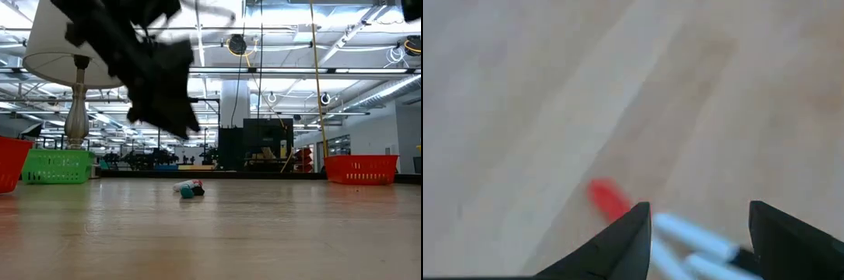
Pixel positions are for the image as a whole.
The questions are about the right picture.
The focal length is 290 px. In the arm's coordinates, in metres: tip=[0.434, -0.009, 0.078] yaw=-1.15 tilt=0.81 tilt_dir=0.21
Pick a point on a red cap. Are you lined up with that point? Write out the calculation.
Red cap: at (608, 199)
Spot straight below the gripper: (660, 244)
Gap right in the image ≈ -0.033 m
Gap up in the image ≈ 0.028 m
Image right, in the arm's axes = (cos(yaw), sin(yaw)) = (cos(-1.15), sin(-1.15)) = (0.408, -0.913)
Image up, in the arm's axes = (-sin(yaw), cos(yaw)) = (0.913, 0.408)
Move = gap right · image right + gap up · image up = -0.033 · (0.408, -0.913) + 0.028 · (0.913, 0.408) = (0.012, 0.042) m
New position = tip + move = (0.434, -0.009) + (0.012, 0.042) = (0.446, 0.033) m
Length of the move = √(0.012² + 0.042²) = 0.044 m
Lined up (within 0.02 m)? 0.044 ≥ 0.02, so no
